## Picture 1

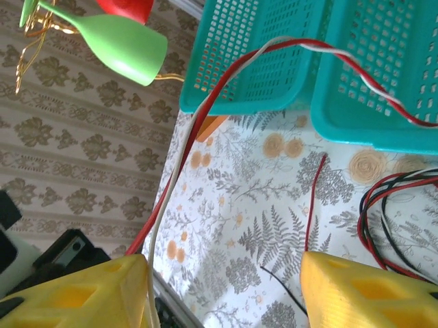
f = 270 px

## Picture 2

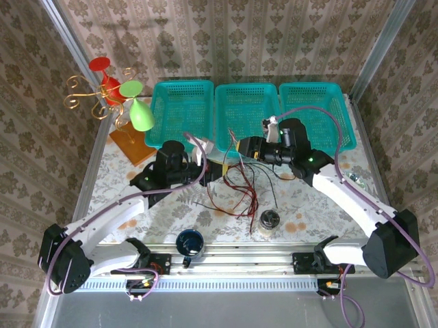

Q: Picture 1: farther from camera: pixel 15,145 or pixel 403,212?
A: pixel 15,145
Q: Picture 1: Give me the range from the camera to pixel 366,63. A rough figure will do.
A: 10in
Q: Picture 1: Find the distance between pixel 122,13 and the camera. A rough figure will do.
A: 19in
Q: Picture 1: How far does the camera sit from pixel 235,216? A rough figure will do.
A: 18in
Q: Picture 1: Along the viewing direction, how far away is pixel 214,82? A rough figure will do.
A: 19in
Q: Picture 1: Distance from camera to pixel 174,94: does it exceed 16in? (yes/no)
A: yes
